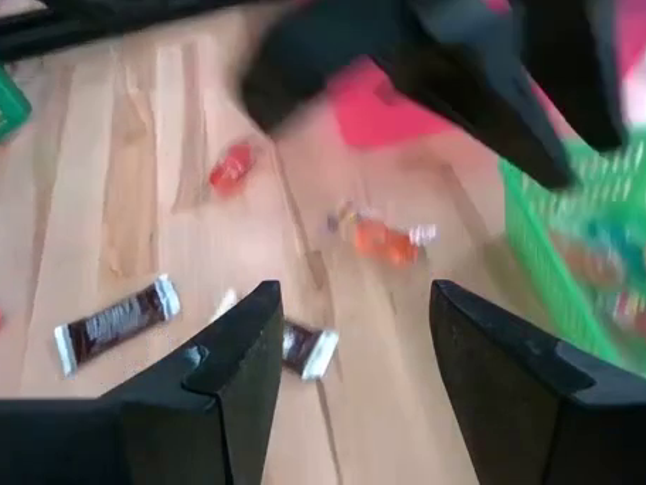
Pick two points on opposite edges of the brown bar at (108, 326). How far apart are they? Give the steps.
True span ≈ 7.8 cm
Edge pixels: (59, 355), (174, 289)
Span in the image = √((174 - 59)² + (355 - 289)²) = 133 px
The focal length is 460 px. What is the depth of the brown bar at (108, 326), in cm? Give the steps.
Depth = focal length × true span / span in the image = 460 × 7.8 / 133 = 27.0 cm
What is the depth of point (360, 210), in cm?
32.5
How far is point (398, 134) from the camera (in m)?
0.353
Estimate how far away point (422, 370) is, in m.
0.254
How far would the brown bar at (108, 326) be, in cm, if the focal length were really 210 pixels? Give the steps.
Depth = focal length × true span / span in the image = 210 × 7.8 / 133 = 12.3 cm
